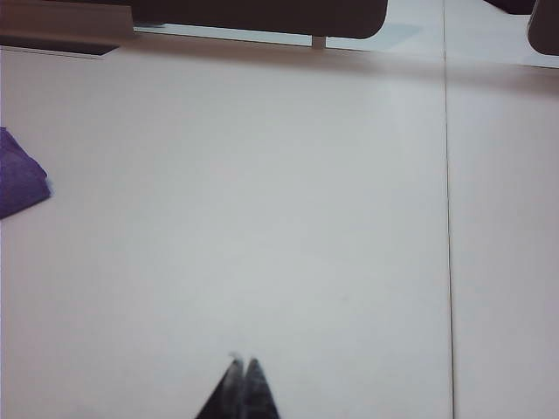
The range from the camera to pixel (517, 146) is 40 cm.
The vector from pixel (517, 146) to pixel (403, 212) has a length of 18 cm.
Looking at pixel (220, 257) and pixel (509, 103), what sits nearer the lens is pixel (220, 257).
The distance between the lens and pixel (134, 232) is 30 cm.
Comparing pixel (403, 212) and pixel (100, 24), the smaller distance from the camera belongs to pixel (403, 212).
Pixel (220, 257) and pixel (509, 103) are 41 cm apart.
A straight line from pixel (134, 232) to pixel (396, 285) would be 19 cm long.
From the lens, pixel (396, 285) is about 26 cm away.
